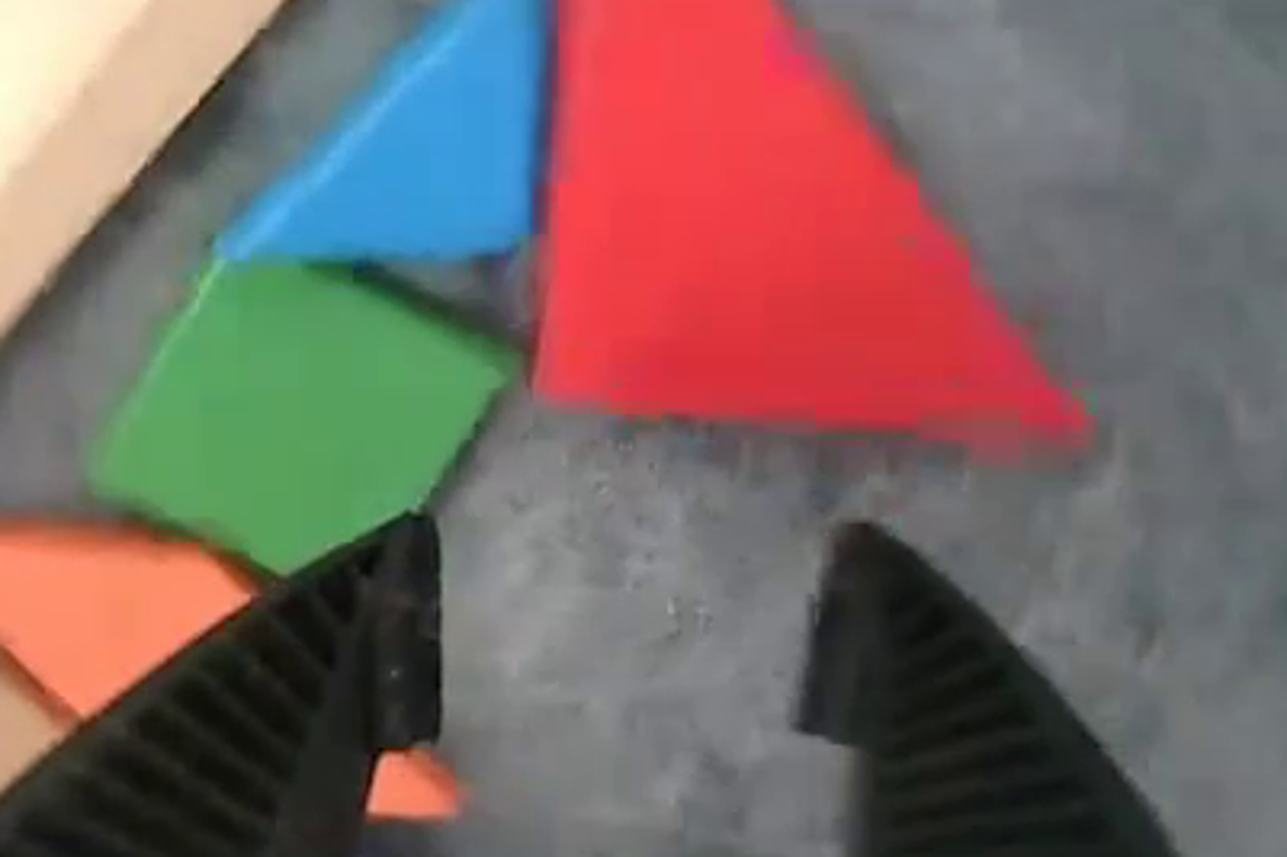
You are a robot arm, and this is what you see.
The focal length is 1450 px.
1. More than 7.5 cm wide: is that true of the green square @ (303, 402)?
No.
